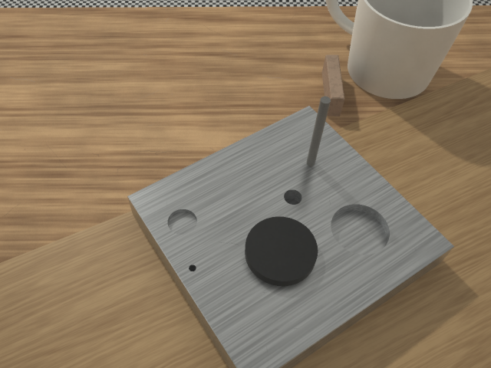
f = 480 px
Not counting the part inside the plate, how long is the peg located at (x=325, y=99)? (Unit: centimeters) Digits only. 6.2
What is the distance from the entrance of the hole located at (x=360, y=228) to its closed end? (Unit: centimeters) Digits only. 0.8
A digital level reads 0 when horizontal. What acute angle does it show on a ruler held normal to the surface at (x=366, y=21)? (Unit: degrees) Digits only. 3
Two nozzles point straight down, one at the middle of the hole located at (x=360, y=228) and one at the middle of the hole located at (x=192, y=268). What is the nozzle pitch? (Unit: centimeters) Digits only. 11.0
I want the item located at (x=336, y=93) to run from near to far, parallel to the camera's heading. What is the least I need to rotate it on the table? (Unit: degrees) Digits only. 2
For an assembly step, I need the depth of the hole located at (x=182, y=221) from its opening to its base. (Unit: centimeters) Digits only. 0.4
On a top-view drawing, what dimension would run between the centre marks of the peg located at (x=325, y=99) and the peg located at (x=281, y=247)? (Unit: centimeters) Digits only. 7.5
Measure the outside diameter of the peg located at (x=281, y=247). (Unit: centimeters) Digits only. 4.4
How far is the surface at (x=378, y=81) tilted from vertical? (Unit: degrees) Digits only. 5
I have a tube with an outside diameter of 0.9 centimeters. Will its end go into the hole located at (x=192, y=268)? no
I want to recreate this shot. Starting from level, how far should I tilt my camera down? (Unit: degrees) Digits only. 55
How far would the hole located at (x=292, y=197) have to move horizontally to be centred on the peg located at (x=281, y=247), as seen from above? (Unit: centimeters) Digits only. 4.3
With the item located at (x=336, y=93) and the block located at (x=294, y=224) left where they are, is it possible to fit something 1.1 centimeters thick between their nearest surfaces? yes
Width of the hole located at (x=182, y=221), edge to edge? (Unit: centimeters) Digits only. 1.9
